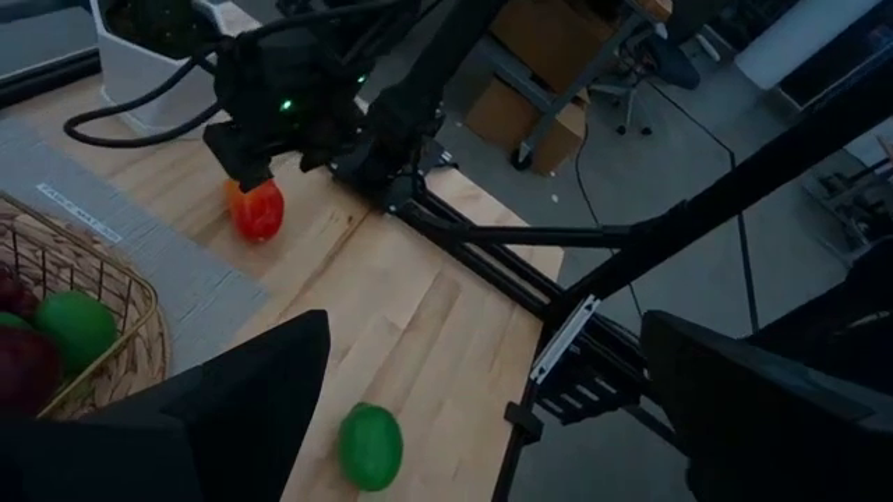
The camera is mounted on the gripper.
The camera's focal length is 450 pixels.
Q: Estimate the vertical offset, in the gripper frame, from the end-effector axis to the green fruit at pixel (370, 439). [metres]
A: 0.279 m down
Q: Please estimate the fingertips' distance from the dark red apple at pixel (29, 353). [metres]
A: around 0.338 m
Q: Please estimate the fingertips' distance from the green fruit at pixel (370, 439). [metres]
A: around 0.400 m
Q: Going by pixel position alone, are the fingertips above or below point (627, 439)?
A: above
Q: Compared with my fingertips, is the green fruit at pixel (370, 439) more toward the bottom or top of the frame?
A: bottom
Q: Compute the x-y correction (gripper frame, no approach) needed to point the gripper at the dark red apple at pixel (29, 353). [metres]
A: 0.282 m to the left, 0.104 m down
